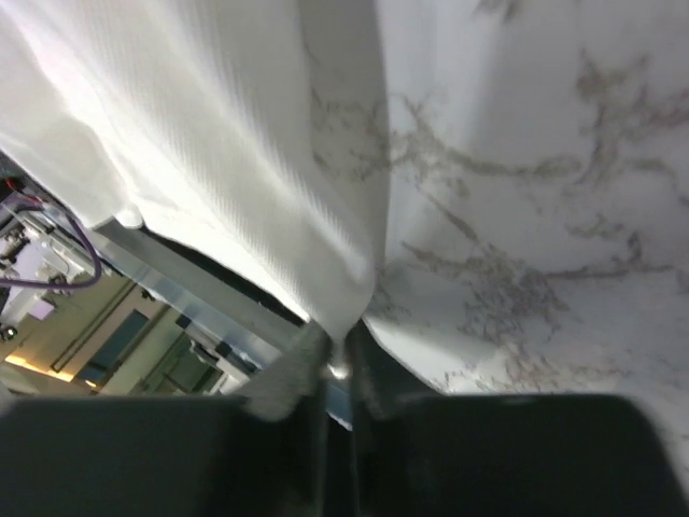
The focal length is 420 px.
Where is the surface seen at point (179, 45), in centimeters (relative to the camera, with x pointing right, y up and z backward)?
(-2.7, 3.6, -7.0)

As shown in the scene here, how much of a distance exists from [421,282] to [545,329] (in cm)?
2.9

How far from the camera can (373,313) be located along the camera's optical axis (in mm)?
145

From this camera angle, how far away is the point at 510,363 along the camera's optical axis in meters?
0.111

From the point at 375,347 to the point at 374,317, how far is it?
0.042 meters

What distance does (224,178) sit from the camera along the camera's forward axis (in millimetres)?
89

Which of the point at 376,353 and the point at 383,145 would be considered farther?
the point at 376,353

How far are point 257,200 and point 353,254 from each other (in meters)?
0.025

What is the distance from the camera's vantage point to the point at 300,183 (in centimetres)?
8.4

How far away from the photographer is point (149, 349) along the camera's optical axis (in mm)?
3743

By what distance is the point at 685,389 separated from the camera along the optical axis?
0.075m

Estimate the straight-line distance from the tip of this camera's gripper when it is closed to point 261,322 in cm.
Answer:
16.0

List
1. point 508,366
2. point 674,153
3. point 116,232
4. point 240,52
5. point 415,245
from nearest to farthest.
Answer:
point 674,153
point 240,52
point 415,245
point 508,366
point 116,232

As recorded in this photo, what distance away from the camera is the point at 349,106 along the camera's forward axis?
0.065 meters

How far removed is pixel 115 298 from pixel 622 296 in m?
4.295

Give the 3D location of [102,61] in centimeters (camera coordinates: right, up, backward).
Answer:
(-4.7, 3.8, -8.1)

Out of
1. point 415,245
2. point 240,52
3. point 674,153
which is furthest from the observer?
point 415,245

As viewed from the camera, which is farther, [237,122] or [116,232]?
[116,232]

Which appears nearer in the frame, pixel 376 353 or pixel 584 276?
pixel 584 276

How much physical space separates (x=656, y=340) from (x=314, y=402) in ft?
0.193

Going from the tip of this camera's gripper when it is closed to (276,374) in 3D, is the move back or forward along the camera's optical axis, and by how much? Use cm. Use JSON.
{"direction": "back", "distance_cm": 6.0}

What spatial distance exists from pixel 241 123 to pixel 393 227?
3.6 centimetres

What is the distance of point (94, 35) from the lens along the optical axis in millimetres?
77

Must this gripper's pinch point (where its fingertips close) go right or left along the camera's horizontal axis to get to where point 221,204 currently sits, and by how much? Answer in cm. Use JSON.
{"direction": "left", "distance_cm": 2.5}

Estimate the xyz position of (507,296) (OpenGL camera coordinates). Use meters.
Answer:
(0.033, -0.007, -0.084)

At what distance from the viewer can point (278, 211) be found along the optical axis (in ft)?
0.303

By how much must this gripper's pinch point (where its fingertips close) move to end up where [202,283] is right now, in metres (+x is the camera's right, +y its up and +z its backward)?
(-0.100, 0.003, -0.158)
